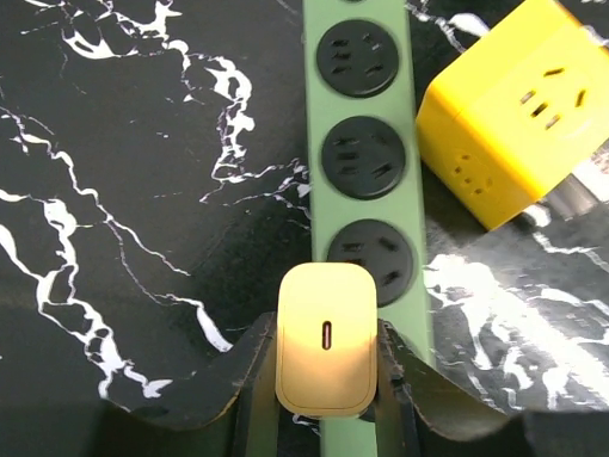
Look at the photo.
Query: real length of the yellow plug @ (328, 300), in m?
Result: 0.042 metres
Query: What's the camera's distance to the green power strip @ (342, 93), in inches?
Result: 7.8 inches
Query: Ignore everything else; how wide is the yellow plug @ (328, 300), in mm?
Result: 27 millimetres
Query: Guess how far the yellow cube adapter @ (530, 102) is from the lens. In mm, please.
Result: 166 millimetres
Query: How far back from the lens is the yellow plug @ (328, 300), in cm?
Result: 13.1 centimetres
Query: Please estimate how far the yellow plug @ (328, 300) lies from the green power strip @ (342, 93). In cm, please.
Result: 10.8 centimetres
